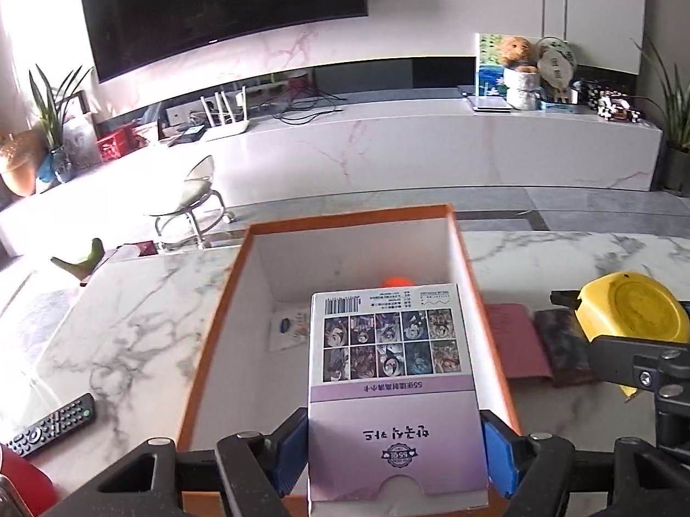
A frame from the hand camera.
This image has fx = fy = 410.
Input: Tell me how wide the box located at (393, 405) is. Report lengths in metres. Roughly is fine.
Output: 0.06
